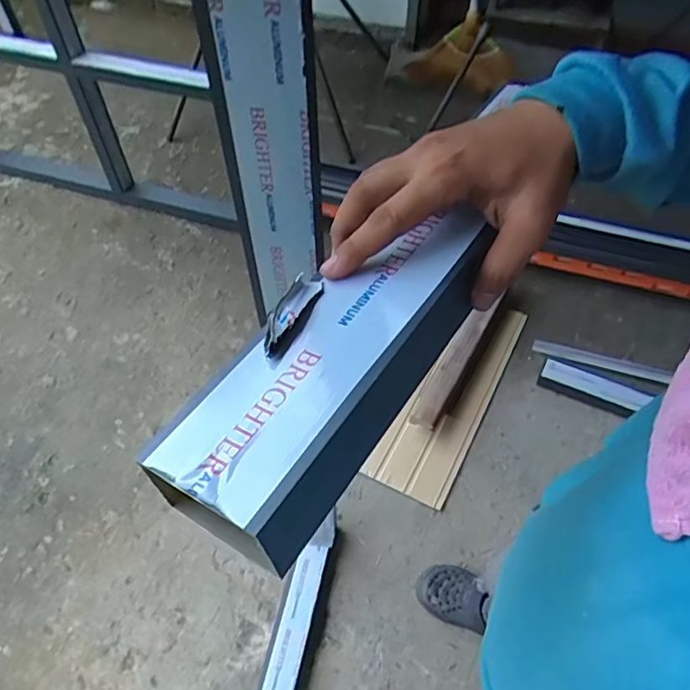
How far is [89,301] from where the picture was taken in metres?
1.852

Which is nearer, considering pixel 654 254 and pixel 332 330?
pixel 332 330

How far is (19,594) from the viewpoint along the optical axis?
4.397 ft

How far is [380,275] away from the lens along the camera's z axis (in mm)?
323

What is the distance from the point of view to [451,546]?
1377mm

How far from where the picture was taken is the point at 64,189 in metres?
2.233

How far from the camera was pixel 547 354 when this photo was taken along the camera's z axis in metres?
1.672

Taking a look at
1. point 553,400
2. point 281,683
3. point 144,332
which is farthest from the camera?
point 144,332

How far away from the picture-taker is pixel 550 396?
159.2cm

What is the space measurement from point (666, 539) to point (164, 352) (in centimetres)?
160.5

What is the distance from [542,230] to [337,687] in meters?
1.219

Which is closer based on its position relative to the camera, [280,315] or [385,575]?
[280,315]

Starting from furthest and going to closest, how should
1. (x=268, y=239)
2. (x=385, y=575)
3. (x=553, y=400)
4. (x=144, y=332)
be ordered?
(x=144, y=332) > (x=553, y=400) > (x=385, y=575) > (x=268, y=239)

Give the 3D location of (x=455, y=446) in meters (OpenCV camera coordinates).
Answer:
(0.293, 0.271, 1.517)

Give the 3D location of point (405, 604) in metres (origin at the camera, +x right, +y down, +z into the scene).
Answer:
(0.139, 0.595, 1.309)

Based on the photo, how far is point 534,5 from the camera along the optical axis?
218.6cm

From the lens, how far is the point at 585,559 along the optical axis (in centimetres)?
33.1

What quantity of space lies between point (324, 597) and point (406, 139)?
1900 millimetres

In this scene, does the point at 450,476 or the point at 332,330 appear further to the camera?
the point at 450,476

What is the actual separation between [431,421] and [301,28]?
3.846 feet

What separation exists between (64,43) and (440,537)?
5.862 feet

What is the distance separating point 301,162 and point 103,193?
1.979 meters

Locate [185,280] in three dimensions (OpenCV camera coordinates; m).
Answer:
(-0.530, -0.216, 1.895)
